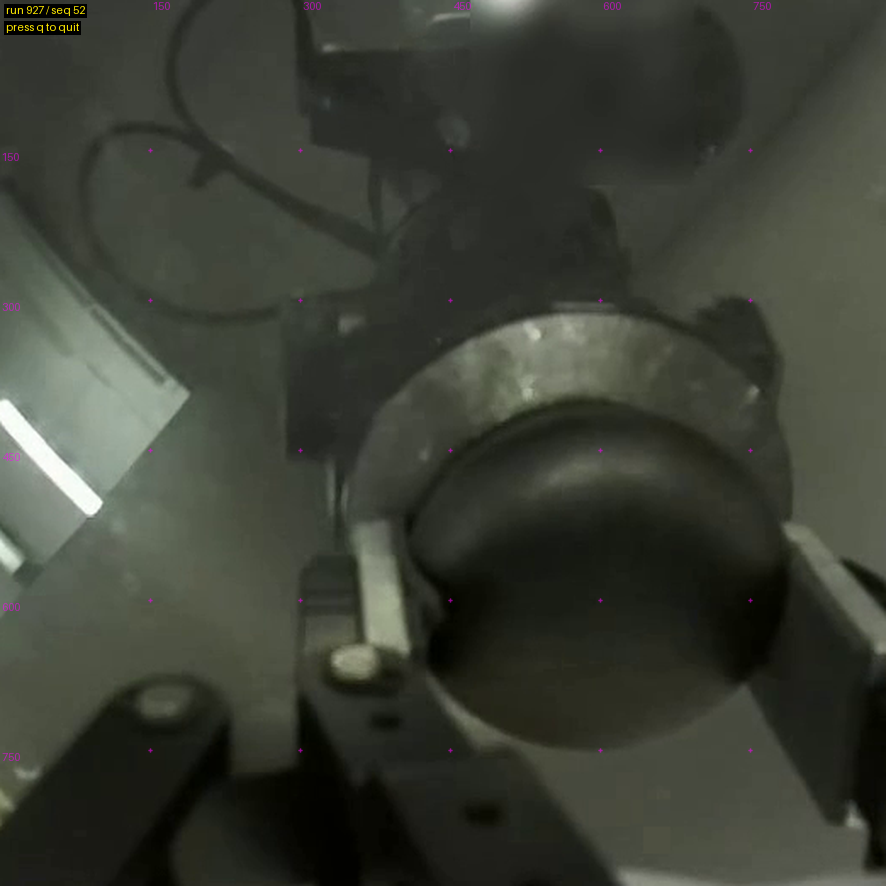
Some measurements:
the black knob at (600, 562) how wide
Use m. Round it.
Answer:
~0.04 m
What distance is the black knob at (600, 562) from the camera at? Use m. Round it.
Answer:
~0.15 m
